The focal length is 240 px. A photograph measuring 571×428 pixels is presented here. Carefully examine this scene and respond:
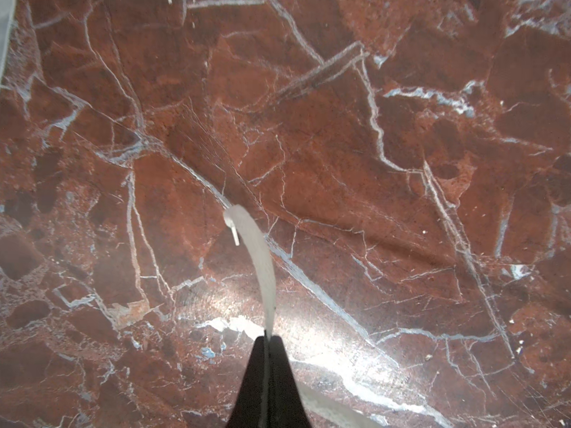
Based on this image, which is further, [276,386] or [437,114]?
[437,114]

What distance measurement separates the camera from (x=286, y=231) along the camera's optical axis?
0.165 meters

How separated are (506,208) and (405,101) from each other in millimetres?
91

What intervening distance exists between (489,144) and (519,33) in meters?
0.060

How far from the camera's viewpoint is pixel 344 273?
0.169 metres

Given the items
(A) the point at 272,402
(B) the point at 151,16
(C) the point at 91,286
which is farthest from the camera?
(C) the point at 91,286

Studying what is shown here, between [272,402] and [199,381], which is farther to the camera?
[199,381]

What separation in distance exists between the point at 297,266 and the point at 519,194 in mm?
147

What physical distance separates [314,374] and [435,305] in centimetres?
9.6

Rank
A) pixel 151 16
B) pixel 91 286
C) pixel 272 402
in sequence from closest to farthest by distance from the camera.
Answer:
1. pixel 272 402
2. pixel 151 16
3. pixel 91 286

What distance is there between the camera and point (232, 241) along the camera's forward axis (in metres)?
0.166

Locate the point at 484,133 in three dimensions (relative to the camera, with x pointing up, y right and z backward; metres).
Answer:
(0.047, 0.122, -0.158)

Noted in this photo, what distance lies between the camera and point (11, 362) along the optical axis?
0.587 feet

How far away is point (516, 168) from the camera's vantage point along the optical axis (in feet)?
0.526

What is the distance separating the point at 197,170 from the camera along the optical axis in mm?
160

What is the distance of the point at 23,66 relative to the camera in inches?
5.97

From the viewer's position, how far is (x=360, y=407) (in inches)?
7.16

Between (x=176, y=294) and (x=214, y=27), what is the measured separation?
171mm

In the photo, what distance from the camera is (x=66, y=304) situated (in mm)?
173

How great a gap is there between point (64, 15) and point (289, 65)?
6.00 inches

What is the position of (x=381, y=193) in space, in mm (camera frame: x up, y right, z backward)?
(12, 62, -162)

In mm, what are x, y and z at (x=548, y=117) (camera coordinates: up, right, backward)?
(55, 158, -157)
